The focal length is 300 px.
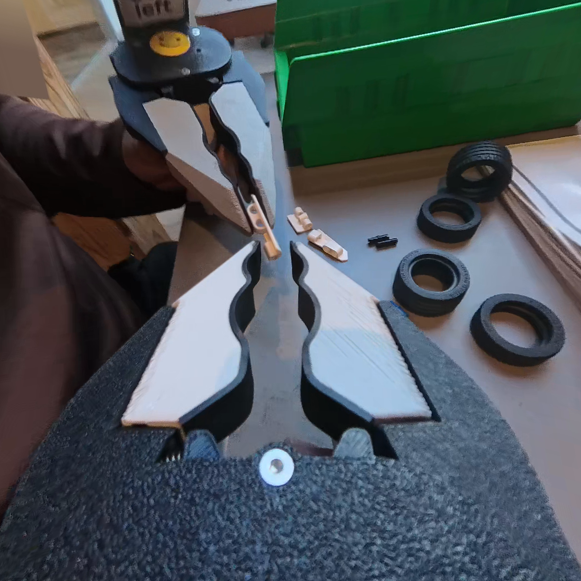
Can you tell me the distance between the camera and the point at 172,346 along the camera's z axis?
0.080 m

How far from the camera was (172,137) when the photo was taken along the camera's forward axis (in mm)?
162

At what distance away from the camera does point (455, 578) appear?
4.3 centimetres

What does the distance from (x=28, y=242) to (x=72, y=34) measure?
4.754 meters

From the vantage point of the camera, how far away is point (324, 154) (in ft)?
0.965

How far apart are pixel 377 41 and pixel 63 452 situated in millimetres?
492

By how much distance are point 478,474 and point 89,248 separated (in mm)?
994

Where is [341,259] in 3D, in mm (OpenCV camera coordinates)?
(40, -25, 236)

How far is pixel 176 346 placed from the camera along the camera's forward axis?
8.0cm

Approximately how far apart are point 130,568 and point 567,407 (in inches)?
8.34

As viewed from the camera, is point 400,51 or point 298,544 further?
point 400,51

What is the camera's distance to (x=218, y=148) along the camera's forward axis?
0.215 metres

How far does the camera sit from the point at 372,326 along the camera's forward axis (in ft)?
0.293

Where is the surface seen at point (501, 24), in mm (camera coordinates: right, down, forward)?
(149, -190, 208)

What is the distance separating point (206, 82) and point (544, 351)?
9.99 inches

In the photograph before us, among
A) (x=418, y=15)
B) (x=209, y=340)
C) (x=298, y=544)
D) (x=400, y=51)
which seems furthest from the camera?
(x=418, y=15)

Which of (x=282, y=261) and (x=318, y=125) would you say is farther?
(x=318, y=125)

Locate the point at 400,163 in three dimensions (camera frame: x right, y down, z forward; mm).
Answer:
(109, -128, 294)

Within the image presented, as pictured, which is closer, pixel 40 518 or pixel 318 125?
pixel 40 518

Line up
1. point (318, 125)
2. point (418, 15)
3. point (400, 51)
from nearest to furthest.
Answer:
point (400, 51) → point (318, 125) → point (418, 15)

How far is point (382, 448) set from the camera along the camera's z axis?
6.5cm

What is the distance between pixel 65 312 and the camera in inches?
8.58

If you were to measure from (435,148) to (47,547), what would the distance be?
14.28 inches
